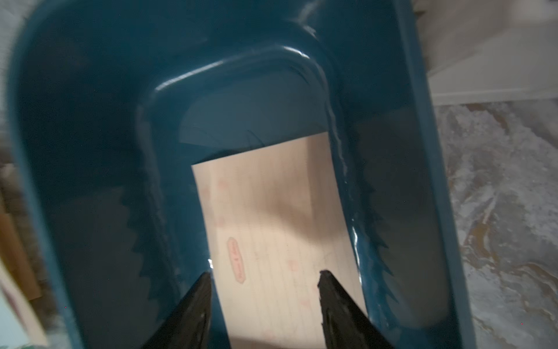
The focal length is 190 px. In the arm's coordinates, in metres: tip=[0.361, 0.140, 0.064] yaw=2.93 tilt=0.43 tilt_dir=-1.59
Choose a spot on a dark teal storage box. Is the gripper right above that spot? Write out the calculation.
Dark teal storage box: pixel (148, 87)
Going straight down, the gripper lands at: (274, 242)
Gap right in the picture ≈ -0.084 m
Gap up in the picture ≈ 0.102 m
Picture right, in the arm's axes = (cos(yaw), sin(yaw)) = (cos(2.93), sin(2.93)) = (-0.978, 0.210)
Picture up, in the arm's axes = (-sin(yaw), cos(yaw)) = (-0.210, -0.978)
Move = gap right * picture right + gap up * picture up = -0.084 * (-0.978, 0.210) + 0.102 * (-0.210, -0.978) = (0.061, -0.117) m
New position = tip + move = (0.361, 0.140) + (0.061, -0.117) = (0.422, 0.023) m
Length of the move = sqrt(0.061^2 + (-0.117)^2) = 0.132 m
Lined up (within 0.02 m)? 0.132 >= 0.02, so no
